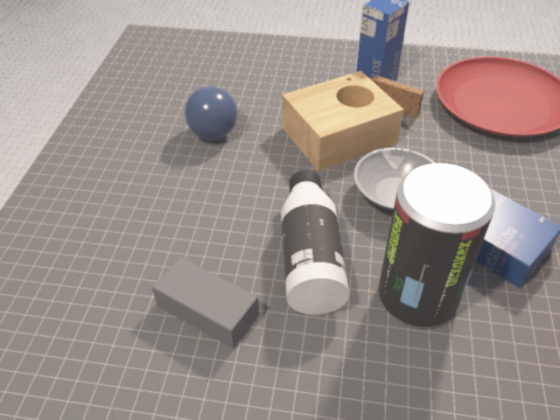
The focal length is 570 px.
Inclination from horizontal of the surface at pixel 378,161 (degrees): 47
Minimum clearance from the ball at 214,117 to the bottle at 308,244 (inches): 4.1
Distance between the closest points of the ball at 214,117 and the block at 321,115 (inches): 1.9
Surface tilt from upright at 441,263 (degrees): 0
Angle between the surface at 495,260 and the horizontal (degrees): 90
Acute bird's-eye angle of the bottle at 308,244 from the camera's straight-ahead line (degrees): 2
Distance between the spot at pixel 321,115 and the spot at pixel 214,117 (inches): 4.3
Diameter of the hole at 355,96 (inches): 1.6
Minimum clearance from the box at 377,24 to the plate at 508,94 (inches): 1.9
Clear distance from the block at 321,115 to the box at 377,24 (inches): 1.2
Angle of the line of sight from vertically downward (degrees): 44
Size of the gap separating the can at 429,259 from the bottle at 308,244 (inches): 1.1
